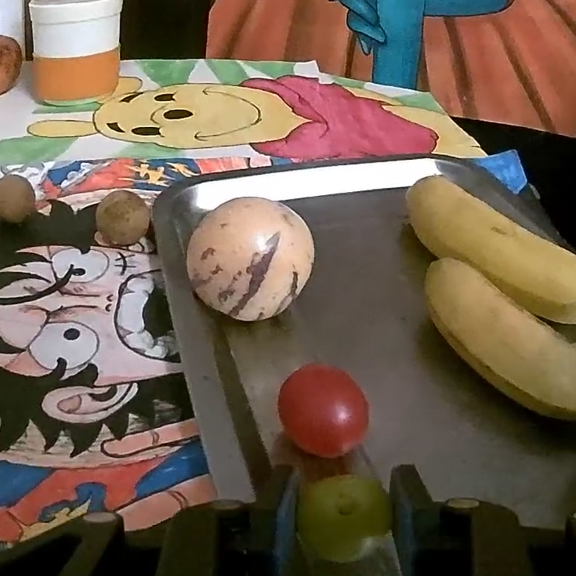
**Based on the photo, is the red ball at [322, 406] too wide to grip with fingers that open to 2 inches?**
Nope

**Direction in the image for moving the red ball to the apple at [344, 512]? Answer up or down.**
Down

